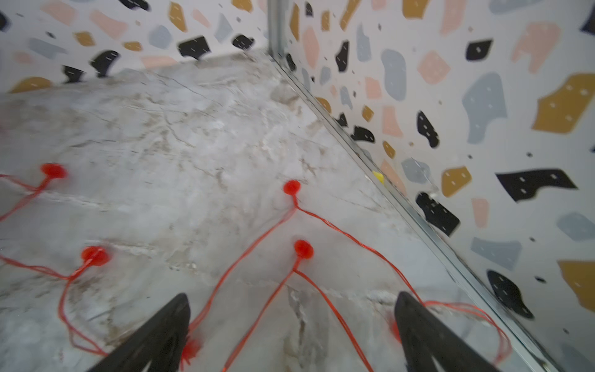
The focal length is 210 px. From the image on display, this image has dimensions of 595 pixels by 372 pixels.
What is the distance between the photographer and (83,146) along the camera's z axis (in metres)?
0.258

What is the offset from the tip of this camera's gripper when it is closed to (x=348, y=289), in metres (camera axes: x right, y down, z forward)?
(0.049, 0.038, 0.093)

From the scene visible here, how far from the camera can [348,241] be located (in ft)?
0.697

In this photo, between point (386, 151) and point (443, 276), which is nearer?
point (443, 276)

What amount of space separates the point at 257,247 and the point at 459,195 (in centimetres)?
23.4

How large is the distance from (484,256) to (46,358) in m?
0.405

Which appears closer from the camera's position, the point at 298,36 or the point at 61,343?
the point at 61,343

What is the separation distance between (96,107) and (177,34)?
0.618 ft

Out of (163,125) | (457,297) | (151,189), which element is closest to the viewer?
(457,297)

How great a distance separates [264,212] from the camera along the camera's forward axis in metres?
0.225

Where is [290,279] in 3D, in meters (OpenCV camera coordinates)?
(-0.002, 0.081, 0.190)

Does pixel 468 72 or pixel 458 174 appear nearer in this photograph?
pixel 468 72

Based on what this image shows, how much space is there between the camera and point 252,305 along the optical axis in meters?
0.176

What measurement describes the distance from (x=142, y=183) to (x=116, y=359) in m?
0.215

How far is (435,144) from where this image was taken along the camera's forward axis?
24.6 cm

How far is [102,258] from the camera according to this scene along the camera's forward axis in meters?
0.182

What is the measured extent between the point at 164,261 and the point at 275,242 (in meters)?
0.102

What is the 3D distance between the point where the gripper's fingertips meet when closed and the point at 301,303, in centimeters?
9.6

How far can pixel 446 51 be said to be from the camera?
8.20 inches

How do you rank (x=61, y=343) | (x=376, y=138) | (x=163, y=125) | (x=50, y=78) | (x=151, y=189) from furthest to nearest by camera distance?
(x=50, y=78) > (x=376, y=138) > (x=163, y=125) > (x=151, y=189) > (x=61, y=343)

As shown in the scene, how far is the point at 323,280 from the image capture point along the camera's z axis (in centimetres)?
19.1

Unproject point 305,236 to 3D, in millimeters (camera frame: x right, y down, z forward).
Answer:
(13, 50, 213)

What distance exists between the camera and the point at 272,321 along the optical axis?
0.171 m

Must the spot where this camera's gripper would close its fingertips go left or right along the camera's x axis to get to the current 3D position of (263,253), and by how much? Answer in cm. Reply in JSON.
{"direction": "left", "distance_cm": 2.9}

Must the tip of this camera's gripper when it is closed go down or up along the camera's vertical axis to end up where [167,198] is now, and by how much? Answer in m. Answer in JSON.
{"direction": "up", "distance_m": 0.036}

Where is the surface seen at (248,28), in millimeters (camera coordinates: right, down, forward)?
(-91, -302, 431)

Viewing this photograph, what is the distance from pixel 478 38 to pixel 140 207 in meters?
0.357
